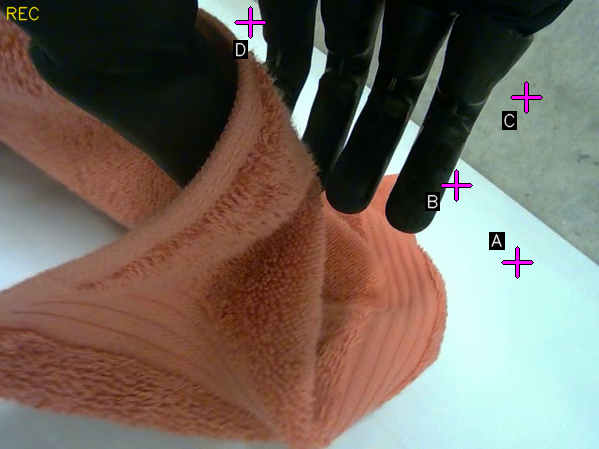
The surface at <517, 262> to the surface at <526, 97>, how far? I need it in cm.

It's about 26.5cm.

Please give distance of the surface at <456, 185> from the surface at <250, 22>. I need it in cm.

The distance is about 42.0cm.

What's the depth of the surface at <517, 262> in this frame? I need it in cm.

That's 45.8cm.

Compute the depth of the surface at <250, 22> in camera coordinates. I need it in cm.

It's roughly 60.5cm from the lens.

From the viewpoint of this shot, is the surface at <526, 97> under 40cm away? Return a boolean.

false

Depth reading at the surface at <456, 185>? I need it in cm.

53.4cm.

